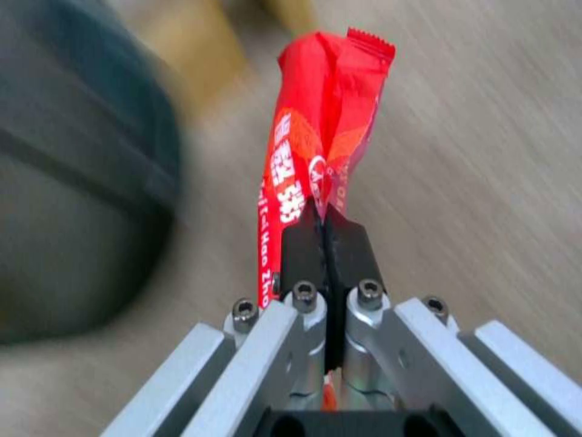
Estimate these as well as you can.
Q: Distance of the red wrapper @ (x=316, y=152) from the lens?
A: 5.0 in.
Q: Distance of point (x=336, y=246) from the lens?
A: 4.2 in.
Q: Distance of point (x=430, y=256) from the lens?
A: 8.0 in.
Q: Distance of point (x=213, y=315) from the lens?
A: 10.1 in.
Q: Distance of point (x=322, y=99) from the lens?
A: 5.1 in.
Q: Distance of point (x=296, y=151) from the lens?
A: 5.0 in.
